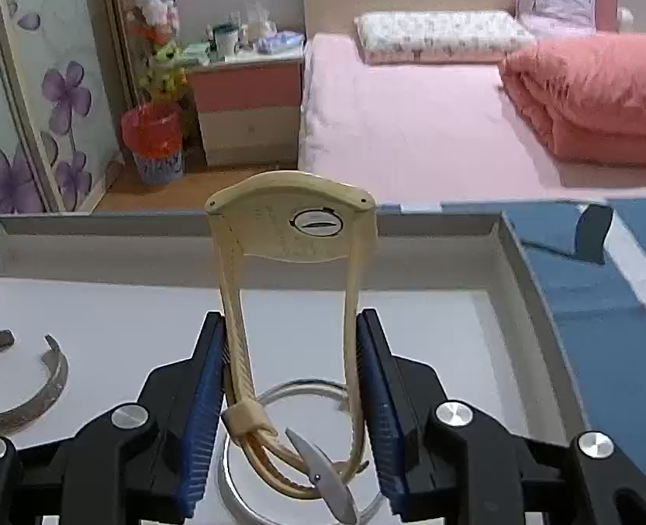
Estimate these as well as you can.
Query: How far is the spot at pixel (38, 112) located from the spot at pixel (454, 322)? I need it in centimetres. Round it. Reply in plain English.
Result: The distance from the spot at pixel (38, 112) to the spot at pixel (454, 322) is 161 centimetres.
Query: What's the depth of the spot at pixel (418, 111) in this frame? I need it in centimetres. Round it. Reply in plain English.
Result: Seen from the camera, the spot at pixel (418, 111) lies at a depth of 124 centimetres.
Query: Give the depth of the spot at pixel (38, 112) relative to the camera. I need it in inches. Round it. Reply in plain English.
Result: The spot at pixel (38, 112) appears at a camera distance of 54 inches.
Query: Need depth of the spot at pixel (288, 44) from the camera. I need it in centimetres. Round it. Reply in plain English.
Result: Relative to the camera, the spot at pixel (288, 44) sits at a depth of 177 centimetres.
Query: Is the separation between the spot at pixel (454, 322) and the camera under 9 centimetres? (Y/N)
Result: N
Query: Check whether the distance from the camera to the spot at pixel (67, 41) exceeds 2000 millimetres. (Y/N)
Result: N
